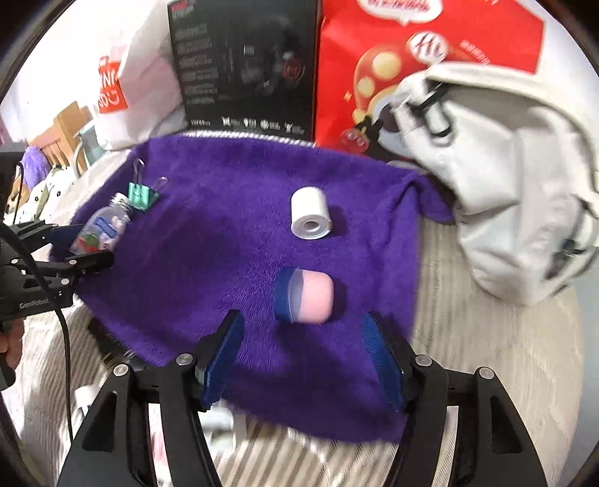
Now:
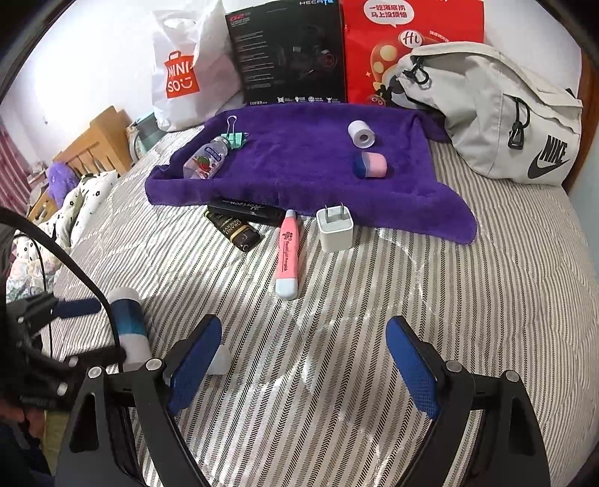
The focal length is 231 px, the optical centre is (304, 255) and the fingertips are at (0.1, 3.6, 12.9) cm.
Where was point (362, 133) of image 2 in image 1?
[309, 219]
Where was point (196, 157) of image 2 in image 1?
[83, 236]
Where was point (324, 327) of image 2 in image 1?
out of view
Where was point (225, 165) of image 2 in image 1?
[120, 244]
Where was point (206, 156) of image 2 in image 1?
[96, 234]
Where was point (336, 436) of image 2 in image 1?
out of view
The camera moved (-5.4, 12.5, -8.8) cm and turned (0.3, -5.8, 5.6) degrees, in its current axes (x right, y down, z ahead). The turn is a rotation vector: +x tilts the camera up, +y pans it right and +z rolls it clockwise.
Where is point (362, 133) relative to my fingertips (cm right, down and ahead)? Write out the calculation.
In image 1: (309, 219)
Lens distortion: too large to triangulate
Estimated depth ≈ 25.0 cm
Right of the camera ≈ 7.2 cm
Down from the camera ≈ -15.0 cm
From the fingertips = (right, down, depth) - fingertips = (7.2, -15.0, 25.0) - (0.1, 3.6, 12.9) = (7.1, -18.6, 12.1) cm
Would the fingertips close on that exact spot? no
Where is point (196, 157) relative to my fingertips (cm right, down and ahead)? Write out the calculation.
In image 1: (83, 236)
Lens distortion: too large to triangulate
Estimated depth ≈ 24.7 cm
Right of the camera ≈ -13.5 cm
Down from the camera ≈ -12.2 cm
From the fingertips = (right, down, depth) - fingertips = (-13.5, -12.2, 24.7) - (0.1, 3.6, 12.9) = (-13.6, -15.8, 11.8) cm
Would the fingertips close on that exact spot? no
